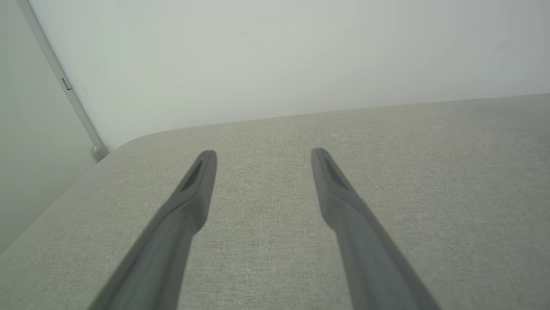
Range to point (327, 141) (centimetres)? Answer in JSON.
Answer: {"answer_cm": 38.3}
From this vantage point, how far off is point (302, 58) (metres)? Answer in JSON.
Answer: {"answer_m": 0.625}
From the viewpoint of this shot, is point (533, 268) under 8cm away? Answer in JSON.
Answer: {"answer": false}
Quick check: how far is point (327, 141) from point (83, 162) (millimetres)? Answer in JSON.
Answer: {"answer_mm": 786}
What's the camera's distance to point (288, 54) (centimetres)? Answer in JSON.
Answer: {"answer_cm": 62.2}
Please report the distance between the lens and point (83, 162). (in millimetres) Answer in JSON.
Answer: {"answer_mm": 751}
